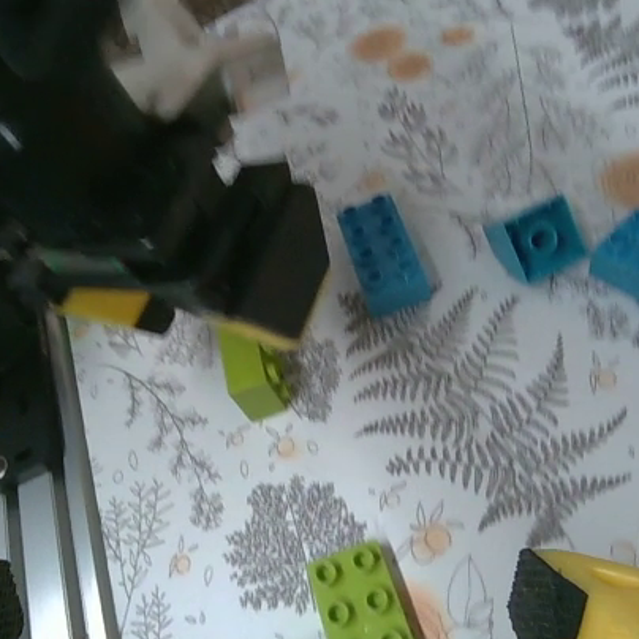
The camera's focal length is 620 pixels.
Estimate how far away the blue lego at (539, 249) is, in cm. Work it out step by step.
Actual size: about 3.2 cm
Edge pixels: (524, 212), (550, 275)
Size in the image = sqrt((550 - 524)^2 + (275 - 212)^2) = 68 px
Distance from the camera = focal length * actual size / size in the image = 620 * 3.2 / 68 = 29.2 cm
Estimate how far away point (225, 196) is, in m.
0.203
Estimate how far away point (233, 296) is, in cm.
20.1
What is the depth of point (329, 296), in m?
0.336
